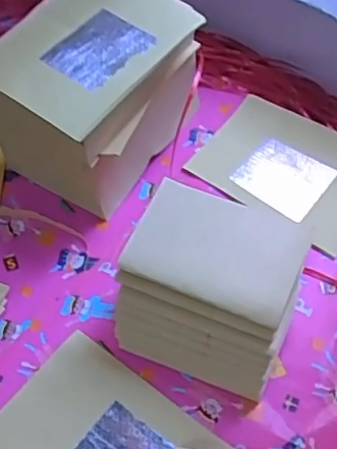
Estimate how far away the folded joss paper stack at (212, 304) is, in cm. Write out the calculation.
Opposite edges: (121, 251), (290, 320)
True size ≈ 18.6 cm
Apparent size = √((290 - 121)² + (320 - 251)²) = 183 px
Focal length ≈ 580 px
Depth = focal length · true size / apparent size = 580 · 18.6 / 183 = 59.0 cm
